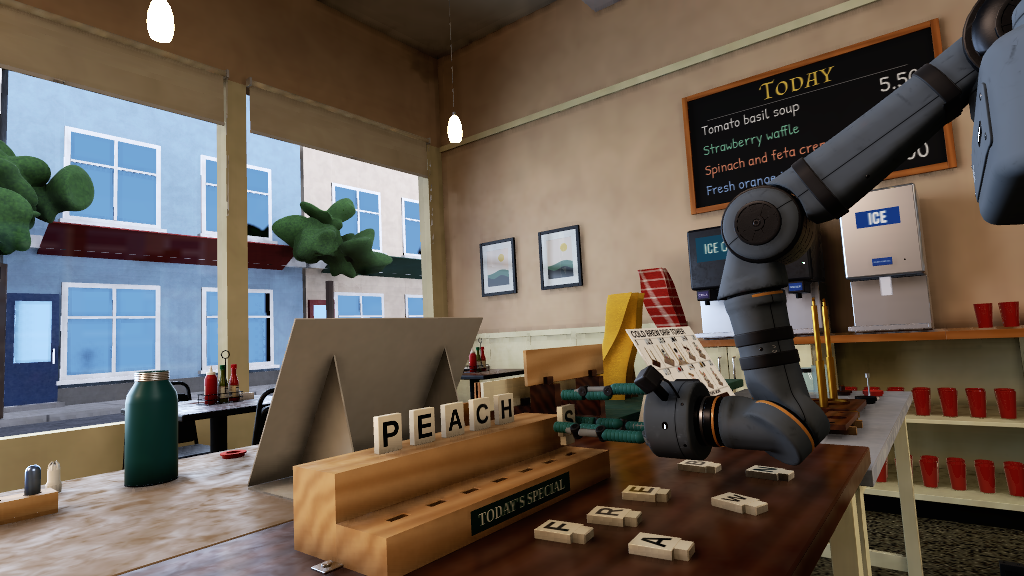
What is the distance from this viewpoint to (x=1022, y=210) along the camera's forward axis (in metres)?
0.41

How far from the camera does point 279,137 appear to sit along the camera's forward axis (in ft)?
14.28

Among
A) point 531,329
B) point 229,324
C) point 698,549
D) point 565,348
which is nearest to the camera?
point 698,549

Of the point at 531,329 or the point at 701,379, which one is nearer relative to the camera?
the point at 701,379

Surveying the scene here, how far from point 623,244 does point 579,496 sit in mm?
3844

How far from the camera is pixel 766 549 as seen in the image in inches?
21.50

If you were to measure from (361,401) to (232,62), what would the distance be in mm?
4089

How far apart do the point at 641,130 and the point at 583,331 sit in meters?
1.68

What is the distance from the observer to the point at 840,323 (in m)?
3.50

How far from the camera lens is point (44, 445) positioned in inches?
121.53

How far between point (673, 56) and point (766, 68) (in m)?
0.72

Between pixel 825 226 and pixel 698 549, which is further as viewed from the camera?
pixel 825 226

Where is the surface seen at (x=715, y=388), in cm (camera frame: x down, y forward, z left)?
(27.7, 153.3, -56.1)

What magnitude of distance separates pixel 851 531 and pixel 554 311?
394.3cm

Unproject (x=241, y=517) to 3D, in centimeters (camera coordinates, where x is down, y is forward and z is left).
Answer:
(30.7, 74.2, 36.1)

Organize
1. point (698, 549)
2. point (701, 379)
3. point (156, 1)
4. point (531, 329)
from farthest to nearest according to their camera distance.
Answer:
point (531, 329) > point (156, 1) > point (701, 379) > point (698, 549)

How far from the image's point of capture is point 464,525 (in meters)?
0.60

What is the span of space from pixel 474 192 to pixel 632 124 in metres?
1.73

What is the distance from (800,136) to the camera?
3.67 metres

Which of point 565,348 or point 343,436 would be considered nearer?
point 343,436

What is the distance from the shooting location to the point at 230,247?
399.7cm

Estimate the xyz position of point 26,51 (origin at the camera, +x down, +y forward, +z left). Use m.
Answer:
(-1.353, 3.177, 2.776)

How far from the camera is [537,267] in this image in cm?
498.3
